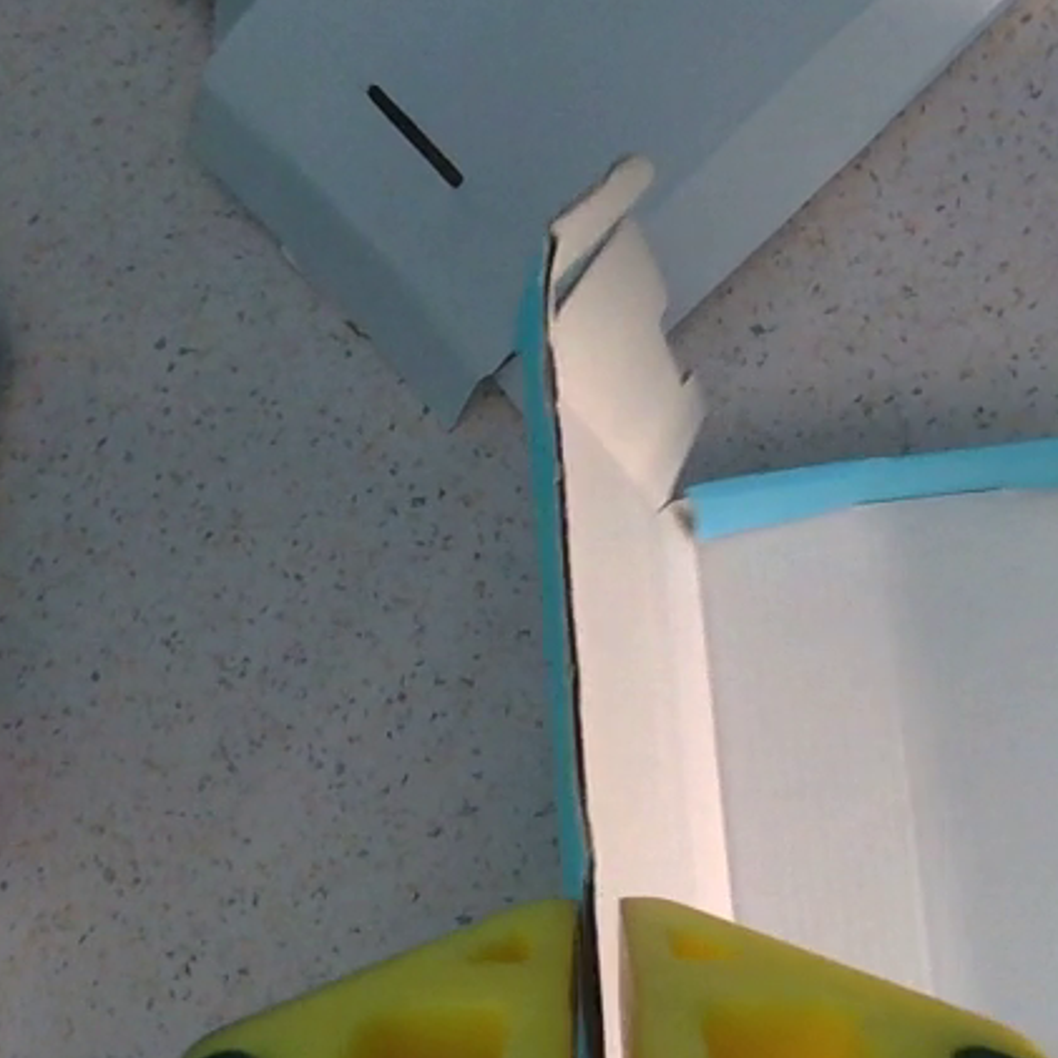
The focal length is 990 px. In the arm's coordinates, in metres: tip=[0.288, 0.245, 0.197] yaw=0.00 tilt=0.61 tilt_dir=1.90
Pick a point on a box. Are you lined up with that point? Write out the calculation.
Box: at (961, 704)
Where the gripper would land, going straight down: (746, 785)
Offset right in the picture ≈ 0.057 m
Offset up in the picture ≈ 0.021 m
Picture right, in the arm's axes = (cos(yaw), sin(yaw)) = (cos(0.00), sin(0.00)) = (1.000, 0.000)
Picture up, in the arm's axes = (-sin(yaw), cos(yaw)) = (0.000, 1.000)
Move = offset right * picture right + offset up * picture up = 0.057 * (1.000, 0.000) + 0.021 * (0.000, 1.000) = (0.057, 0.021) m
New position = tip + move = (0.288, 0.245) + (0.057, 0.021) = (0.345, 0.266) m
Length of the move = sqrt(0.057^2 + 0.021^2) = 0.061 m
Lined up (within 0.02 m)? 0.061 >= 0.02, so no
